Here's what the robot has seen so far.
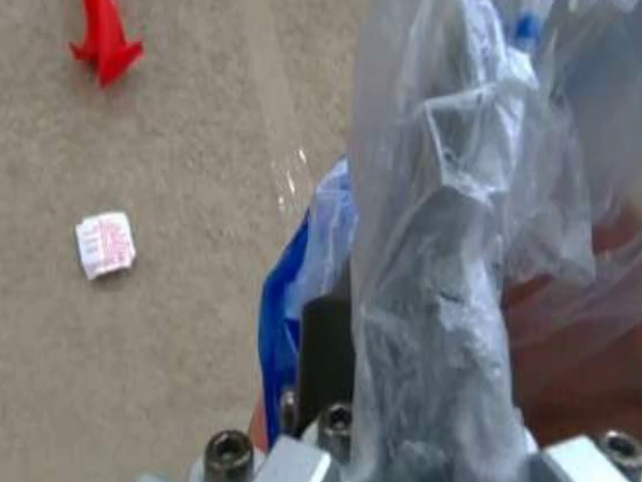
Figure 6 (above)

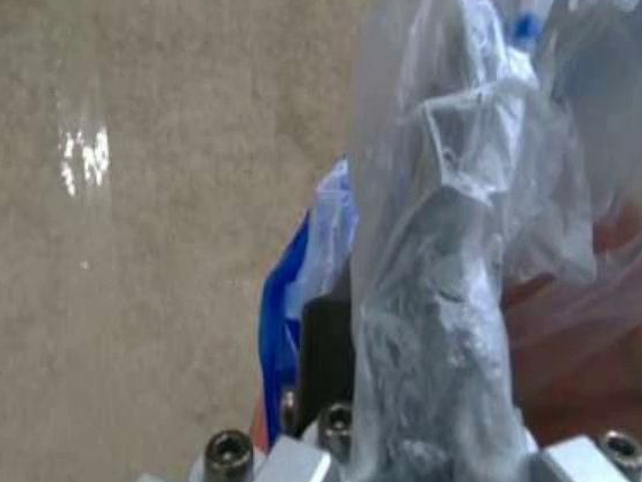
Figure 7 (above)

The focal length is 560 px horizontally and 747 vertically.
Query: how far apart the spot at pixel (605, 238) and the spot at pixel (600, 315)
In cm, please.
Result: 2.1 cm
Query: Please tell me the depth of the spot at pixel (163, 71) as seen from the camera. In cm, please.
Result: 58.7 cm
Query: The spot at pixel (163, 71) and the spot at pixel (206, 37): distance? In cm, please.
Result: 6.5 cm
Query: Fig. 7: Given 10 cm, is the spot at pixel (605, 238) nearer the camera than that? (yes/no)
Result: no
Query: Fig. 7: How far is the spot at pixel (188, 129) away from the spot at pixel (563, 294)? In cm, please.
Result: 46.2 cm
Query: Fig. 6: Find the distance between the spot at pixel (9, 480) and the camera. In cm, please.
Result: 41.6 cm
